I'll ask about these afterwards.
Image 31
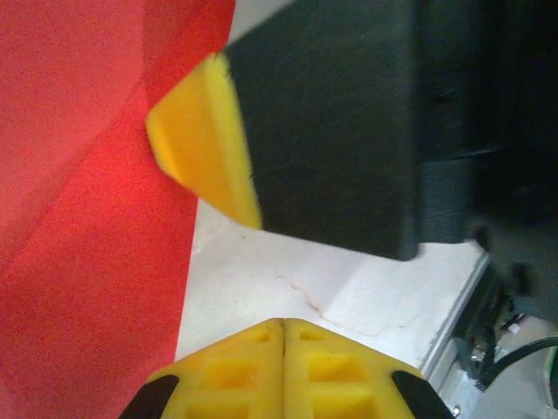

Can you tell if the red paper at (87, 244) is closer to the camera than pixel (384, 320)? yes
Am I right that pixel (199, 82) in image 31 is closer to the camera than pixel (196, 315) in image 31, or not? yes
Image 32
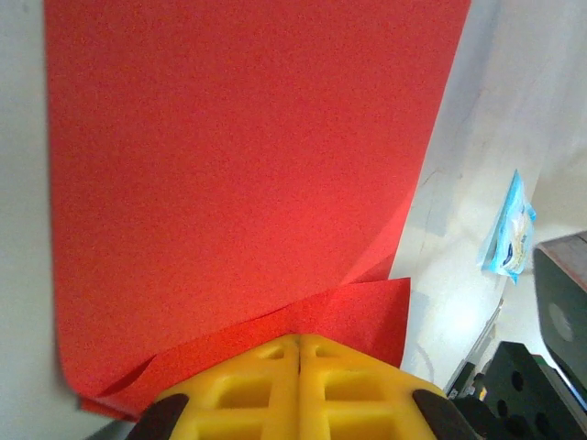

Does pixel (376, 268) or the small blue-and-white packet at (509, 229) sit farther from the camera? the small blue-and-white packet at (509, 229)
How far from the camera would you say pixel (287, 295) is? 3.4 inches
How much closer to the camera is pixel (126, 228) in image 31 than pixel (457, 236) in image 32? 4.7 inches
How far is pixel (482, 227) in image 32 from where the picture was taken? 10.7 inches
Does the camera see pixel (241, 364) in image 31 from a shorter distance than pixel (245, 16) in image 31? yes
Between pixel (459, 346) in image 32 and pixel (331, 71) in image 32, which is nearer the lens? pixel (331, 71) in image 32
